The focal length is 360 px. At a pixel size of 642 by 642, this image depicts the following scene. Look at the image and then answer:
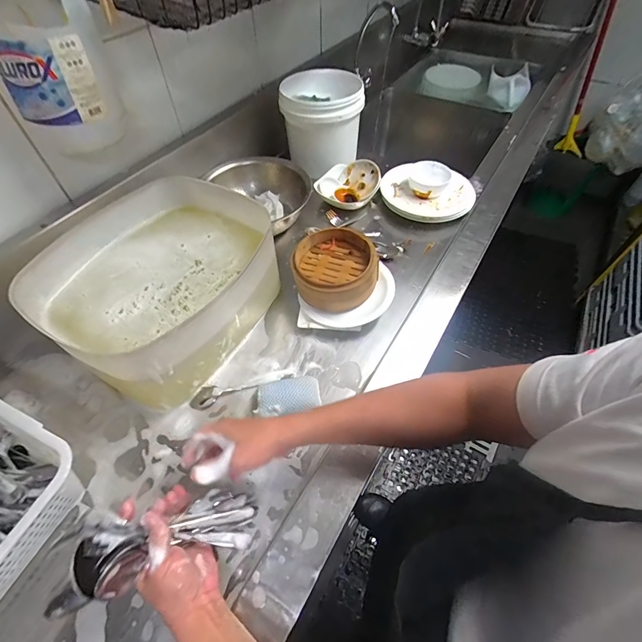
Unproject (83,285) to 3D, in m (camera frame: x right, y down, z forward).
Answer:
(-0.414, -0.063, 0.621)

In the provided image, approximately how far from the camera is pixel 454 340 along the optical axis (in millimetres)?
1652

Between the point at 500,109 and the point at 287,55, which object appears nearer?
the point at 287,55

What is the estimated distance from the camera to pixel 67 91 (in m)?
0.494

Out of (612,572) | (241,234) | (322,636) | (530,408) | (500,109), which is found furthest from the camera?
(500,109)

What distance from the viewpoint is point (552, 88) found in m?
2.018

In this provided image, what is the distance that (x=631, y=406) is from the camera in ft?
0.775

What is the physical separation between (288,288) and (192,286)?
0.783ft

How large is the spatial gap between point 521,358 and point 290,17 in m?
1.584

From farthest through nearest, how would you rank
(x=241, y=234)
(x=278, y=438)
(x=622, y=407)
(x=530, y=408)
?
(x=241, y=234) → (x=278, y=438) → (x=530, y=408) → (x=622, y=407)

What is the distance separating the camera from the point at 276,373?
2.102ft

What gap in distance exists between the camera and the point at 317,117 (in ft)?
2.892

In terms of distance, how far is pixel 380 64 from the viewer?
3.480 feet

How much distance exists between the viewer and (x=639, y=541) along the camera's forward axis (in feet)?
0.637

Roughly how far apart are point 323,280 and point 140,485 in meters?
0.454

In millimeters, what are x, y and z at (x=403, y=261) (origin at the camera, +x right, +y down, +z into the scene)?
(186, -135, 805)

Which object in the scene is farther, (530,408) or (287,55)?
(287,55)

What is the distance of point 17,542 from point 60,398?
0.863 ft

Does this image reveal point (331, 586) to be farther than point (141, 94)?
Yes

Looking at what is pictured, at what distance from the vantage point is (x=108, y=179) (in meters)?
0.716

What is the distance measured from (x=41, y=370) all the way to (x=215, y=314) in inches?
15.40

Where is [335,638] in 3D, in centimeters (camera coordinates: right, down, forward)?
(4.3, 92.1, 103.2)

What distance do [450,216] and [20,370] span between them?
963 mm
